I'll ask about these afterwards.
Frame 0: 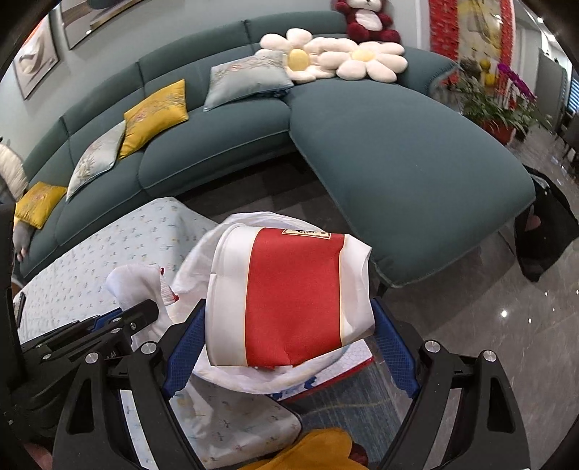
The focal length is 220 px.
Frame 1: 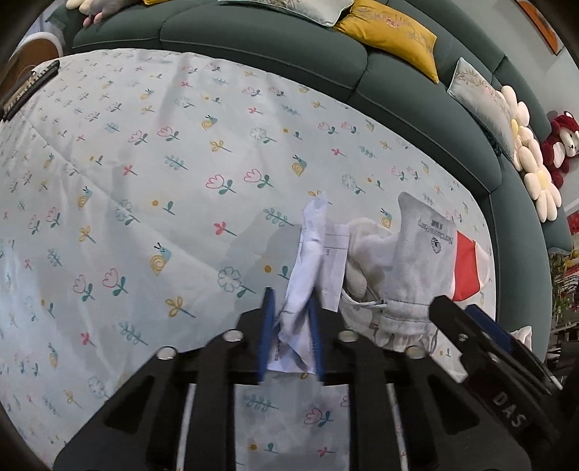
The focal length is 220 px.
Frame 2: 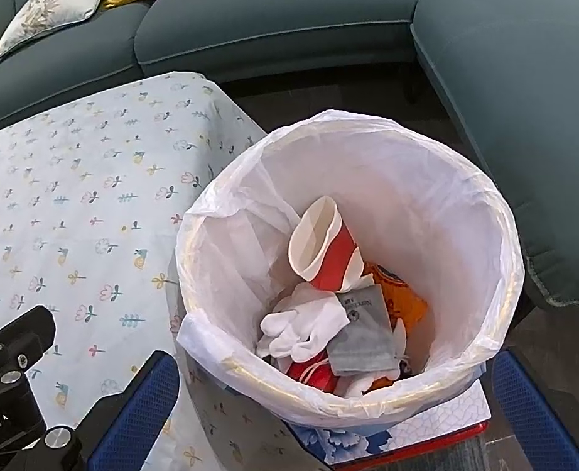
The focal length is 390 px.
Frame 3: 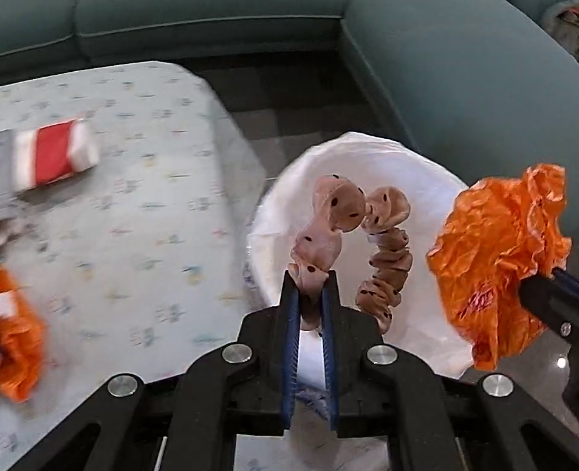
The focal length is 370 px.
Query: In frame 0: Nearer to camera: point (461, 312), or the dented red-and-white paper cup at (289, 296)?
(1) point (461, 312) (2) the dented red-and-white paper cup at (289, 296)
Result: 2
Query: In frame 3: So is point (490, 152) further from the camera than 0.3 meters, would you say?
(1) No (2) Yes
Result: 2
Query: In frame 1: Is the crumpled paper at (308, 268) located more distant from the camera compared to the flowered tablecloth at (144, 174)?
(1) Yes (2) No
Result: 2
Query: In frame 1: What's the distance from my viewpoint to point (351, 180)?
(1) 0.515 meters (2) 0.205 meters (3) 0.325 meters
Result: 2
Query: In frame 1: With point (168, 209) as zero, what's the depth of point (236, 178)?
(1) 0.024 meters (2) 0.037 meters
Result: 1
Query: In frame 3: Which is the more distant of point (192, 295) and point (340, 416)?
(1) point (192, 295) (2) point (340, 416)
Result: 1
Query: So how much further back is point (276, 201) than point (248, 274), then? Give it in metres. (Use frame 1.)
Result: 0.026 meters
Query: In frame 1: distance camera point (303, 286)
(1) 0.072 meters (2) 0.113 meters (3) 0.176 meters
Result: 2
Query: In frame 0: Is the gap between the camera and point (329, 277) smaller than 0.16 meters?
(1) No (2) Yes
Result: 2
